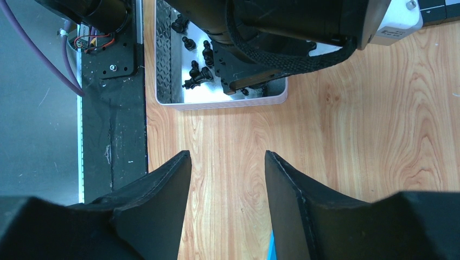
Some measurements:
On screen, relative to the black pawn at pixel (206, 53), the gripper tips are lower.
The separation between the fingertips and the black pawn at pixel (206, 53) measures 22.4 cm.
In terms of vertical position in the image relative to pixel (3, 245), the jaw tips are further up.
